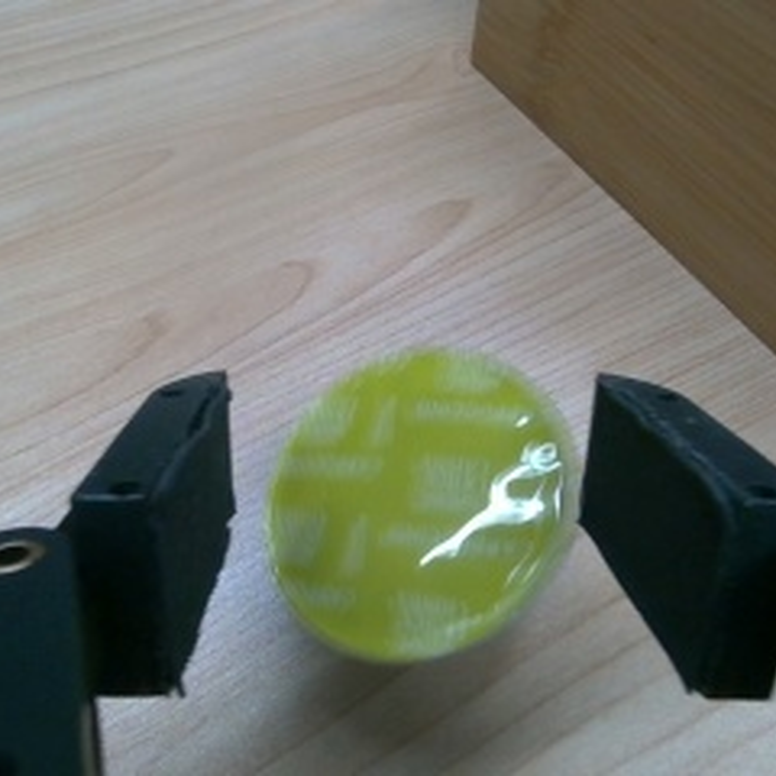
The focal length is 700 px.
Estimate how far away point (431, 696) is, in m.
0.13
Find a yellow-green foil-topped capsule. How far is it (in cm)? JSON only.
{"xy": [418, 502], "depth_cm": 9.8}
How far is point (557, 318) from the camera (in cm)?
18.0
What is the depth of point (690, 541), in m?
0.08
